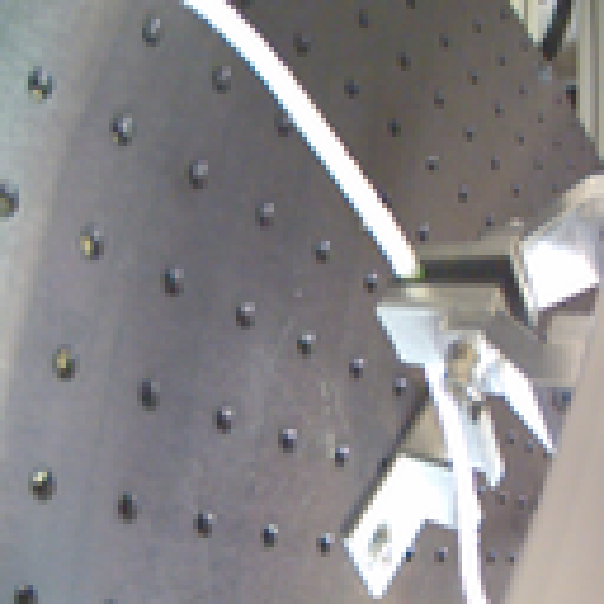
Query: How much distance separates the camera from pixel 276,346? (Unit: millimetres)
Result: 152
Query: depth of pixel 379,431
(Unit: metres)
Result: 0.179
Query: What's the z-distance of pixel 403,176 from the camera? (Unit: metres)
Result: 0.188
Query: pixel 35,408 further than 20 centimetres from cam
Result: no
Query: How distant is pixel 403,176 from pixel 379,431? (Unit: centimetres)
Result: 7.4
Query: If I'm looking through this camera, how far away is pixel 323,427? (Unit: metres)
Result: 0.163
